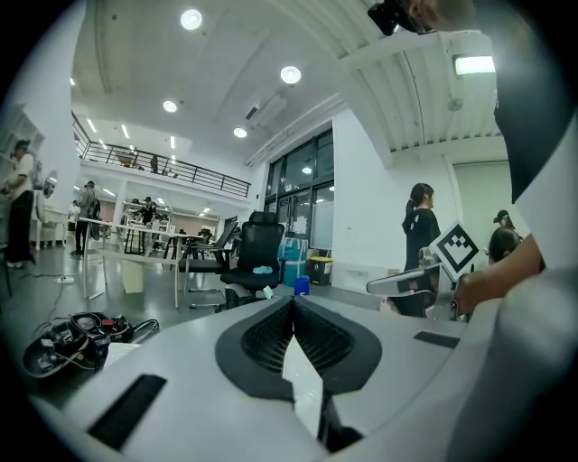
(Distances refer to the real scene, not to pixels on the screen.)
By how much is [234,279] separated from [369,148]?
3373mm

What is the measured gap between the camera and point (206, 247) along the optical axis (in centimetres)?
123.8

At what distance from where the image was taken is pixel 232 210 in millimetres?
6467

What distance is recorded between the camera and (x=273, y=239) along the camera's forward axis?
157.0 cm

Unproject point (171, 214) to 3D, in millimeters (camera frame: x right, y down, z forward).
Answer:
(-4555, -597, 4236)

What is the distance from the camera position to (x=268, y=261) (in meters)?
1.49

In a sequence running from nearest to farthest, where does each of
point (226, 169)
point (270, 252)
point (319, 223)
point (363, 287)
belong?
point (270, 252) → point (363, 287) → point (319, 223) → point (226, 169)

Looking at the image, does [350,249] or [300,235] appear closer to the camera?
[350,249]

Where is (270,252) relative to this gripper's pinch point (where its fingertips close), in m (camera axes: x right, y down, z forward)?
(-0.230, 0.201, 1.414)

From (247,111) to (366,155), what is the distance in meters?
4.04

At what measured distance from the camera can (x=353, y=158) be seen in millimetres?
2713

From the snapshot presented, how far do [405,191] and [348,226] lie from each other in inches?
50.15

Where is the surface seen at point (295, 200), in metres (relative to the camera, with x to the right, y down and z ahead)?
(0.187, -0.958, 4.406)

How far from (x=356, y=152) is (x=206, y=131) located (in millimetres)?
5836

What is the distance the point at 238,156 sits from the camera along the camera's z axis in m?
6.09

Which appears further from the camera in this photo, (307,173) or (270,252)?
(307,173)

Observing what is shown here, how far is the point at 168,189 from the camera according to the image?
3.89 metres

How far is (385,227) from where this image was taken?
2.14 metres

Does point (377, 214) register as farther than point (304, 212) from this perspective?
No

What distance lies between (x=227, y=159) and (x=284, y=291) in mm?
6379

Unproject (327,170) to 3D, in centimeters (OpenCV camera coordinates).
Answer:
(109.2, -173.0, 373.7)

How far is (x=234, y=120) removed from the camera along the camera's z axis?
4.24 m

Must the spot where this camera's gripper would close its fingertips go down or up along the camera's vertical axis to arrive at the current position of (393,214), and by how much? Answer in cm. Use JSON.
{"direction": "up", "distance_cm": 32.7}

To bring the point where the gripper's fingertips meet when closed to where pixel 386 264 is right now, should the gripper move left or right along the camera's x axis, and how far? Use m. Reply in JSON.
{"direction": "right", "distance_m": 1.654}

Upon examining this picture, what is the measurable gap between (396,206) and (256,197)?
16.830 feet

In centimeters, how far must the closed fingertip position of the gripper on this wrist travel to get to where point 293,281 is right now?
240.3

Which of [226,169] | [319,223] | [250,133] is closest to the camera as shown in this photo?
[319,223]
